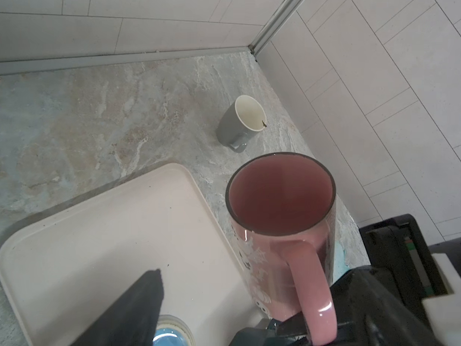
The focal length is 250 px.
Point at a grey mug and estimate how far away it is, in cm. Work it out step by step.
Position in the image: (242, 123)
Edges: (221, 144), (260, 103)
Apparent span = sqrt((260 - 221)^2 + (144 - 103)^2) = 57 px
Actual span ≈ 12.1 cm
Depth = focal length * actual span / apparent span = 250 * 12.1 / 57 = 53.1 cm
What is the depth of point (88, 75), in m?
0.453
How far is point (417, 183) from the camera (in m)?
0.694
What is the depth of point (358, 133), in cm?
75.2
